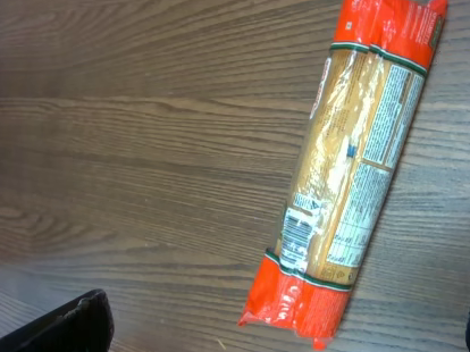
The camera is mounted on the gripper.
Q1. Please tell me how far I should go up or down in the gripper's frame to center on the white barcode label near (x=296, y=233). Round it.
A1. Move the gripper 0.09 m down.

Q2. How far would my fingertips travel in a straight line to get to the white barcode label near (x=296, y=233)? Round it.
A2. It measures 0.20 m.

